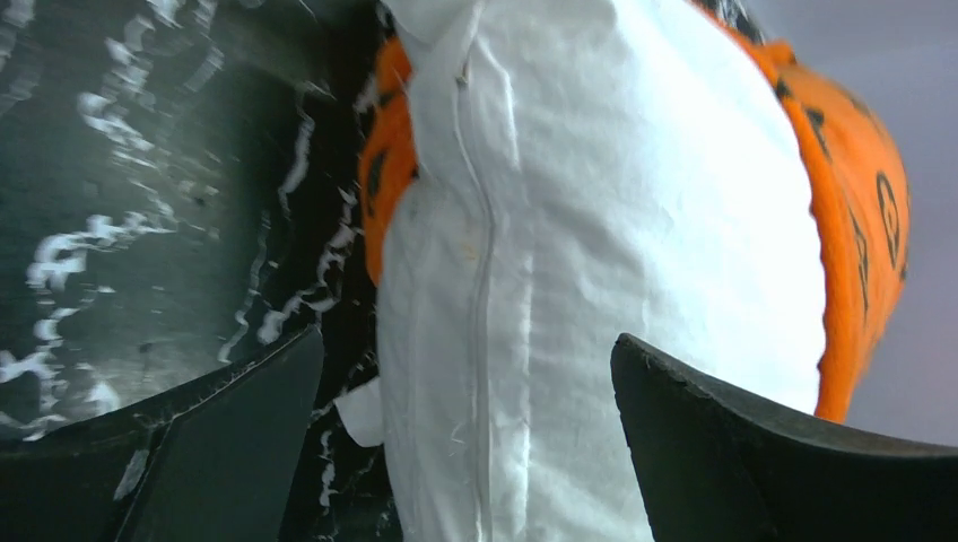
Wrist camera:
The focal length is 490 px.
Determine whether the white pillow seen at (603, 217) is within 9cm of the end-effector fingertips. yes
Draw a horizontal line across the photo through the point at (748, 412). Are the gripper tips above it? yes
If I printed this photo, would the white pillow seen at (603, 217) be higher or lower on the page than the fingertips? higher
